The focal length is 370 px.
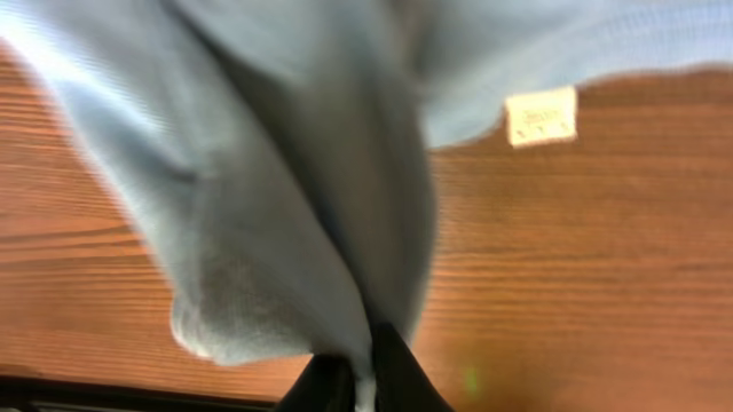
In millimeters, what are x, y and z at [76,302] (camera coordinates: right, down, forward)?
(-210, 72, 270)

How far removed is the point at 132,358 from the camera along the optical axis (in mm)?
311

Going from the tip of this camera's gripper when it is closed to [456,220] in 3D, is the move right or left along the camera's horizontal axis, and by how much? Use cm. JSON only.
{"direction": "right", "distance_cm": 4.8}

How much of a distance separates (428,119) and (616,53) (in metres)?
0.072

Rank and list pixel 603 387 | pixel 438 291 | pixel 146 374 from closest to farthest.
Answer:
pixel 438 291, pixel 603 387, pixel 146 374

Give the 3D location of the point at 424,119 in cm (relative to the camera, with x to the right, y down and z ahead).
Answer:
(2.6, -3.6, 15.7)

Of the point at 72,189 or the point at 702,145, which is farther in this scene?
the point at 72,189

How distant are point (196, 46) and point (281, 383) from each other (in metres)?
0.271

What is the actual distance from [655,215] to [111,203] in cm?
28.7

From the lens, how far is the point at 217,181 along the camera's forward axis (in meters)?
0.167

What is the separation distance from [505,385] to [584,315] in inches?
3.67

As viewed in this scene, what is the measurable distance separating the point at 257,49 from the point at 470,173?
0.107 m

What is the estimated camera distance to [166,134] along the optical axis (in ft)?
0.544

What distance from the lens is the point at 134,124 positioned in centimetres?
16.7

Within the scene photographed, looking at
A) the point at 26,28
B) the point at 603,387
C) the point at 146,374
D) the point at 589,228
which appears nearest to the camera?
the point at 26,28

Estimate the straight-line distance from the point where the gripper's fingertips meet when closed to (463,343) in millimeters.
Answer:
185

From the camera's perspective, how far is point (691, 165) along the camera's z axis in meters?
0.162

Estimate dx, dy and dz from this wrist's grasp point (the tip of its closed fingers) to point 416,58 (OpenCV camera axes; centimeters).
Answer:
(2.0, -9.0, 4.6)

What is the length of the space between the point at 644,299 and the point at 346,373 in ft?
0.729

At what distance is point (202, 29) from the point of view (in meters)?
0.145

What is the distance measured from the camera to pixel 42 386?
13.94 inches

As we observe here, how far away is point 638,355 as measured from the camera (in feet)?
0.805

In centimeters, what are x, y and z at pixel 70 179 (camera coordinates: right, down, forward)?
(-16.0, -1.4, 20.1)

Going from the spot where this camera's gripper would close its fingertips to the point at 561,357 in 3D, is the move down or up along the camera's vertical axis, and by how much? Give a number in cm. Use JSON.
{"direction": "down", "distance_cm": 7.1}

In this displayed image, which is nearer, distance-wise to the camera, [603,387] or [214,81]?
[214,81]

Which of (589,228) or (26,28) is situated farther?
(589,228)

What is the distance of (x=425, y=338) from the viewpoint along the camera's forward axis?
0.837 feet
